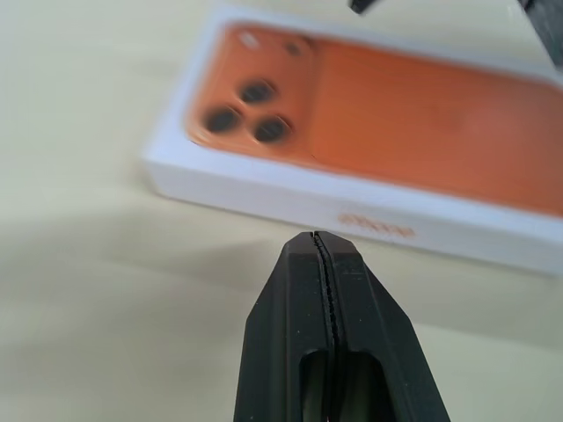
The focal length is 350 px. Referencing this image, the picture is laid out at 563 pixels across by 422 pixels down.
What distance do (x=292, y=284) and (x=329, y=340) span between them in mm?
14

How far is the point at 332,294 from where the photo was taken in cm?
6.6

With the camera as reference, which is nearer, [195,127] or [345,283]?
[345,283]

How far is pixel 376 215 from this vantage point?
12.5cm

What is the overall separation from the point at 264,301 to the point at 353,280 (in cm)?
1.8

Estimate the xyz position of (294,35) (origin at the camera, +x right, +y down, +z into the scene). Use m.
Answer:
(0.005, -0.077, 0.150)

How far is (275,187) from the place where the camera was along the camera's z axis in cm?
12.4

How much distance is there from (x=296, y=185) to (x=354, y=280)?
0.193 feet

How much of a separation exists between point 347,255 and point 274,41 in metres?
0.111

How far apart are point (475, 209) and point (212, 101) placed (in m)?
0.103

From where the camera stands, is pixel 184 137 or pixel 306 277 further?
pixel 184 137

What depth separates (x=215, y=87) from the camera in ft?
0.442

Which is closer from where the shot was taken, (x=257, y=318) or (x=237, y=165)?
(x=257, y=318)

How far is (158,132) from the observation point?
0.130m

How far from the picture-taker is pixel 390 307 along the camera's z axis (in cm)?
6.6

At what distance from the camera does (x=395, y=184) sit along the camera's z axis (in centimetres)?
12.0

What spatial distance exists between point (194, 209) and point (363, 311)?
3.99 inches

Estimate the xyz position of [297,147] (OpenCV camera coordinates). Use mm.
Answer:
(6, -24, 125)

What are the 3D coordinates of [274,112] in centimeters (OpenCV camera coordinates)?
(-0.3, -3.8, 13.1)

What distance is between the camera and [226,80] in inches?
5.38

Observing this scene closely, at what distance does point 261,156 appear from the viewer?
0.124 m
